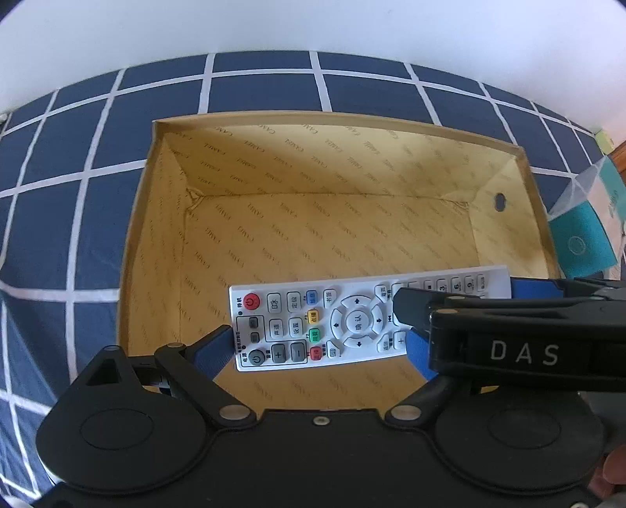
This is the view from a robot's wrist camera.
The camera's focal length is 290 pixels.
So how far away from us is the spot at pixel 333,46 in this picture?
(A) 36.9 cm
(B) 77.9 cm
(C) 164.5 cm
-> (A)
How much distance separates the camera from the spot at pixel 188,374?
(A) 7.5 cm
(B) 14.4 cm
-> (A)
Estimate the true distance between the spot at pixel 330,458 and the spot at pixel 188,374.
(A) 9.6 cm
(B) 5.0 cm
-> (B)
For this image, determine the depth of the spot at pixel 330,458.
(A) 2.6 cm
(B) 1.5 cm
(C) 4.7 cm
(D) 0.8 cm
-> (C)
